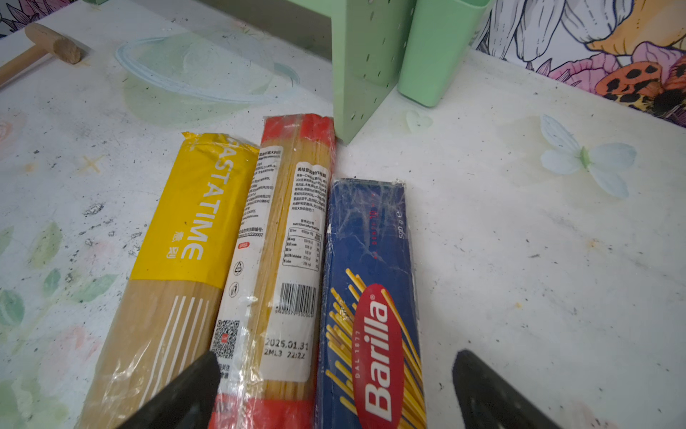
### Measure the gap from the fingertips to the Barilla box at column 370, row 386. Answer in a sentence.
From the fingertips, the distance to the Barilla box comes to 6.7cm.

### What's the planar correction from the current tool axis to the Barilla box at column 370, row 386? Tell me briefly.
Go 2.2cm right and 5.8cm down.

